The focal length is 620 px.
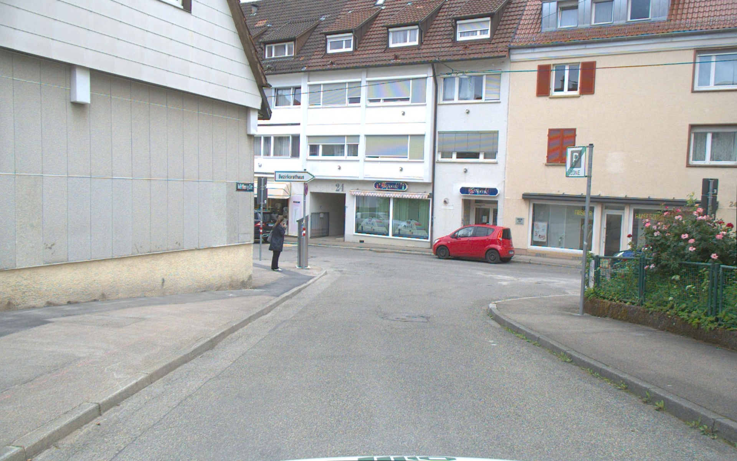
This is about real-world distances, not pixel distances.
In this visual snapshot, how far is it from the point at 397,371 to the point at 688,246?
16.9 ft

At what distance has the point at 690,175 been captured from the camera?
25.7 m

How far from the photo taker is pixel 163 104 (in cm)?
1111

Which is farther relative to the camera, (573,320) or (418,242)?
(418,242)

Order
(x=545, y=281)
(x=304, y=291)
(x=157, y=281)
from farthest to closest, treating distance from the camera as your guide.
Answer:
(x=545, y=281) > (x=304, y=291) > (x=157, y=281)

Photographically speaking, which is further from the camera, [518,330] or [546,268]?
[546,268]

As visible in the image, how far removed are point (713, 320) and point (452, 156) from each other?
77.3 feet

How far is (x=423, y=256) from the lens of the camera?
29.5m

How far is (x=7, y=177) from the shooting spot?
8.45 meters

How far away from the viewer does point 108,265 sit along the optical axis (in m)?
10.2

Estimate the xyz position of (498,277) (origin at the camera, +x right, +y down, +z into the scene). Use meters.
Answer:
(4.29, 1.68, 21.39)

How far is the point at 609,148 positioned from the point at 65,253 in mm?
23713

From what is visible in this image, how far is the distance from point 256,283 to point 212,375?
9.31 metres

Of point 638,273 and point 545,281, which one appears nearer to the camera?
point 638,273

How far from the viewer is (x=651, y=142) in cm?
2641

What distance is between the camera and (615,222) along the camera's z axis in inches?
1216

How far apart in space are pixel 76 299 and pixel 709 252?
9.66 meters

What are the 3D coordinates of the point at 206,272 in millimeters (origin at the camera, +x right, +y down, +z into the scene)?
(-3337, 864, 12334)

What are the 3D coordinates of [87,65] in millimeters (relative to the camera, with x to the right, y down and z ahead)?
(-4340, -2327, 9365)

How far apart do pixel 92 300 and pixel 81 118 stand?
2.74 m

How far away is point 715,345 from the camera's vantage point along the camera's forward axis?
8.13m

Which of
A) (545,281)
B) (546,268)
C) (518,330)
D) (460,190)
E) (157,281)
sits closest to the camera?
(518,330)

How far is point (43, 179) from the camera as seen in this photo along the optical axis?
8.92m
